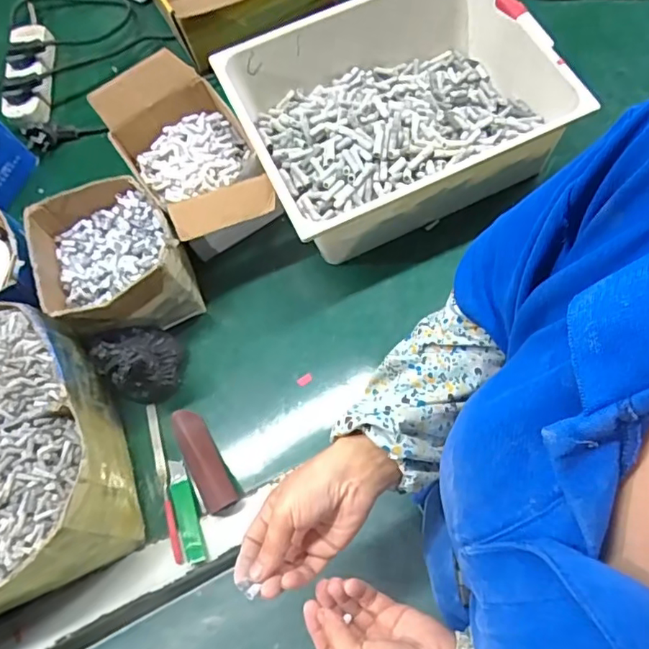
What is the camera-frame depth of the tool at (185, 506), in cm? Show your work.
Edges: (175, 461), (199, 564)
Real size across the line of sight ~ 11.1 cm
Size in pixels = sqrt((199 - 175)**2 + (564 - 461)**2) = 106 px
Focal length ~ 550 px
Depth = focal length * real size / size in pixels = 550 * 11.1 / 106 = 57.6 cm
